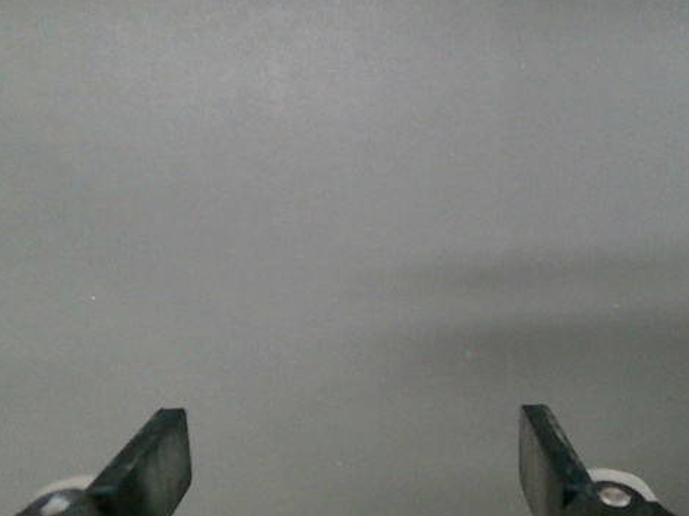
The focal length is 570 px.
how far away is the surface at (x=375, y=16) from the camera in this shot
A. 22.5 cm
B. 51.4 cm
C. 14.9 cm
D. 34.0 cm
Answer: B.
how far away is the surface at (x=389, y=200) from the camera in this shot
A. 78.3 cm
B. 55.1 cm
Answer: B.
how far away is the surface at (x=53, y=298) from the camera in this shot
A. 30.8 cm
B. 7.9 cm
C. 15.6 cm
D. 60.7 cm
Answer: D.
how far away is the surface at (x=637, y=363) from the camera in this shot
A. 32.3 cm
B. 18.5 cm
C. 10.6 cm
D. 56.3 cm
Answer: D.
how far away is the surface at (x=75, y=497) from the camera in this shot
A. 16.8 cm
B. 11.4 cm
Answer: B.
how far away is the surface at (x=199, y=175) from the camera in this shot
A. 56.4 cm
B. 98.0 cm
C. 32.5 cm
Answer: A.
